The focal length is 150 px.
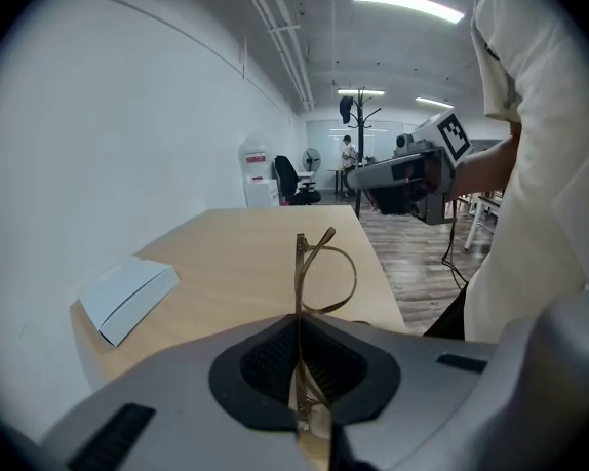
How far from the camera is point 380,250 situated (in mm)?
1706

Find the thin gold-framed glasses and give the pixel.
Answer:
[313,268]

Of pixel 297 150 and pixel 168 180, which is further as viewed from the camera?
pixel 297 150

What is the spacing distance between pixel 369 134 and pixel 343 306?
5.086 metres

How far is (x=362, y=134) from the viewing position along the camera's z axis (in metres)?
1.225

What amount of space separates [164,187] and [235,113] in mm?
1098

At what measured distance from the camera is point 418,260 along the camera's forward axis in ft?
4.779

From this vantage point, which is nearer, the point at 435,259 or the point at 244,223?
the point at 244,223

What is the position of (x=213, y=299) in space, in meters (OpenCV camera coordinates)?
(-0.190, 0.151, 0.327)

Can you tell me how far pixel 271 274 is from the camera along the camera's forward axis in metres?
0.397

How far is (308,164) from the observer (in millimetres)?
4564

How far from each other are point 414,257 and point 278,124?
2999 millimetres

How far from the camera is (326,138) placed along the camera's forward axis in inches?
163.54

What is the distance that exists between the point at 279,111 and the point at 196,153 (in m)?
2.446

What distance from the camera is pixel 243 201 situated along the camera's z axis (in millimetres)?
1568

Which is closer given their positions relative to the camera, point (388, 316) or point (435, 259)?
point (388, 316)

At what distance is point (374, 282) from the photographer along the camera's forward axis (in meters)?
0.333

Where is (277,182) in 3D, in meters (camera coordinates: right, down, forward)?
(-0.268, -0.846, 2.362)
